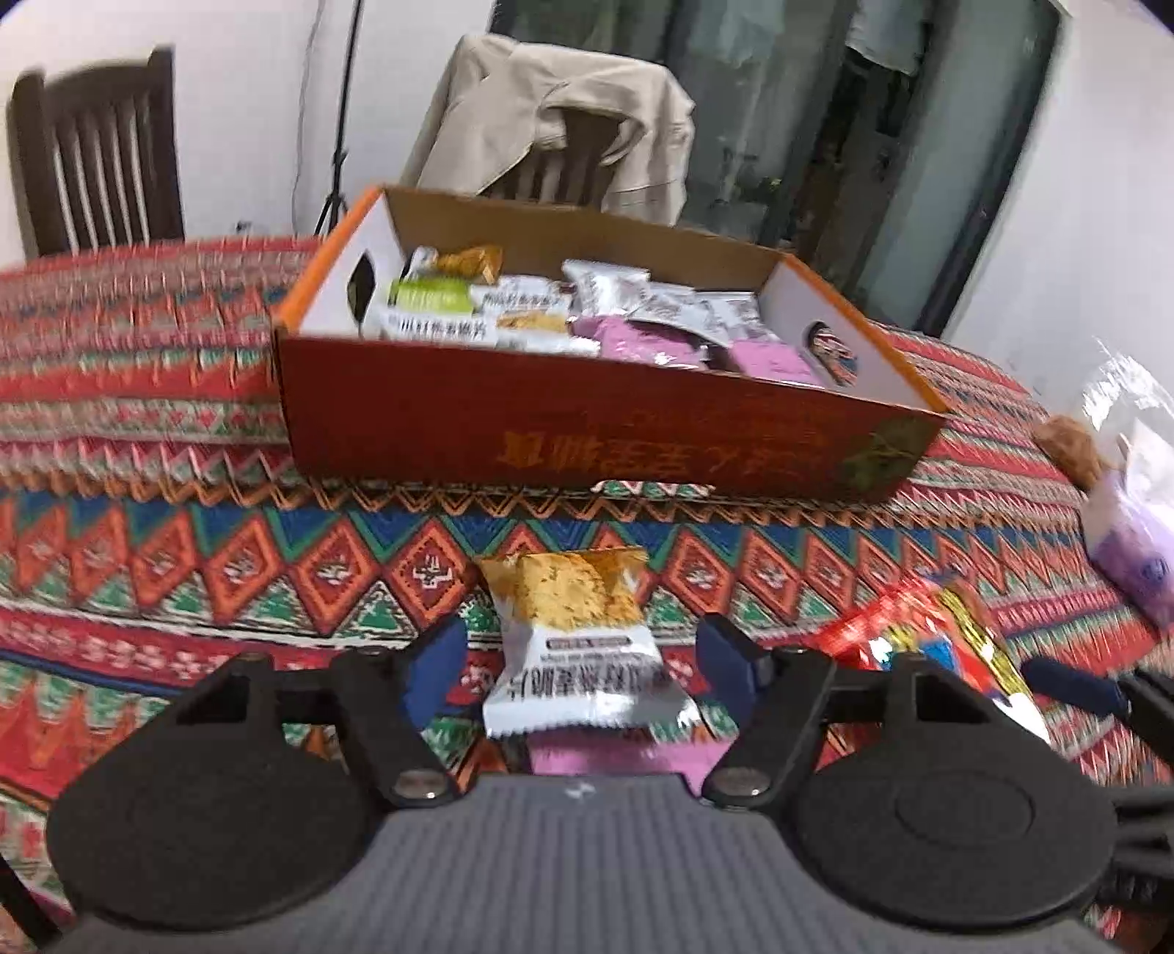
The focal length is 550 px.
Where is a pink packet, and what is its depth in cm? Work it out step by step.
Location: (621, 343)
Edges: (594, 335), (700, 349)
Apparent size = √((700 − 594)² + (349 − 335)²) = 107 px
True size ≈ 6.3 cm
Distance from the camera = focal length × true size / apparent size = 550 × 6.3 / 107 = 32.4 cm
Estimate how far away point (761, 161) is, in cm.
174.2
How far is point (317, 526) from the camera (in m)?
0.193
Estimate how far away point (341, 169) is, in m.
1.274
